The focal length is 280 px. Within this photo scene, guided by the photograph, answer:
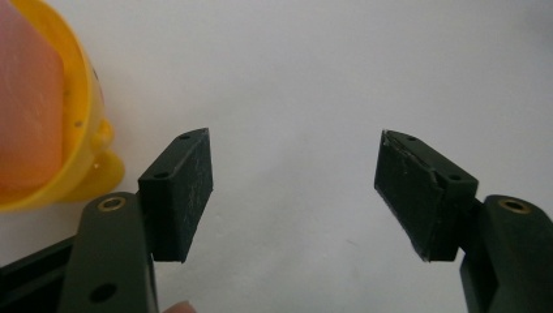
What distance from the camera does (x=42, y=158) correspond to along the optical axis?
0.396ft

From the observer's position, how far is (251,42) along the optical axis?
0.765 ft

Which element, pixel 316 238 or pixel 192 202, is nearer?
pixel 192 202

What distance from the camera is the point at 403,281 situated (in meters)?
0.15

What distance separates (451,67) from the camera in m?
0.26

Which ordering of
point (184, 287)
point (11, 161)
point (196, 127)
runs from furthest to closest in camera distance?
point (196, 127) → point (184, 287) → point (11, 161)

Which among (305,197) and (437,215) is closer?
(437,215)

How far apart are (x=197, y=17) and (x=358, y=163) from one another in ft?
0.59

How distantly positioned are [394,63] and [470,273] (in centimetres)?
21.7

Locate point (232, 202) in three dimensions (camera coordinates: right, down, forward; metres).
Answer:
(-0.025, 0.026, 0.162)

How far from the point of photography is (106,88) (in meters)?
0.19

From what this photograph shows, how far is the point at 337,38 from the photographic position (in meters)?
0.25

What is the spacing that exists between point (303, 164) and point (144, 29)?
166 mm

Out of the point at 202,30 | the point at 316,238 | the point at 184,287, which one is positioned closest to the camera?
the point at 184,287

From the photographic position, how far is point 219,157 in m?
0.17

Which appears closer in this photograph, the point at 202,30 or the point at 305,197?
the point at 305,197

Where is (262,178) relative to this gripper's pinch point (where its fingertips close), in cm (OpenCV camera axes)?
(-1.3, 1.8, 6.5)

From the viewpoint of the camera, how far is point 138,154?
0.17 m

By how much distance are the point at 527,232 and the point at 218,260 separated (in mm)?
125

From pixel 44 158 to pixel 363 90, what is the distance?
0.673 ft

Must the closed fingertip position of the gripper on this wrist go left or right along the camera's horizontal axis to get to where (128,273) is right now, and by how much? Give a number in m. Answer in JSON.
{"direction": "left", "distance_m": 0.033}

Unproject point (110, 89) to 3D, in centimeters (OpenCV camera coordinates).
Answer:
(-11.2, -4.5, 18.9)

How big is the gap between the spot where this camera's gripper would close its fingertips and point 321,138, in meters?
0.09

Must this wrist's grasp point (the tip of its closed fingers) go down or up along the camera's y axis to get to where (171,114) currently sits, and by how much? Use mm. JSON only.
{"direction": "up", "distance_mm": 23}

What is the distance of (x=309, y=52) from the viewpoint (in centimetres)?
23.7

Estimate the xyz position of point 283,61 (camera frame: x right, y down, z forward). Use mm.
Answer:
(6, -76, 227)

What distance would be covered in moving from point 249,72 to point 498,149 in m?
0.20
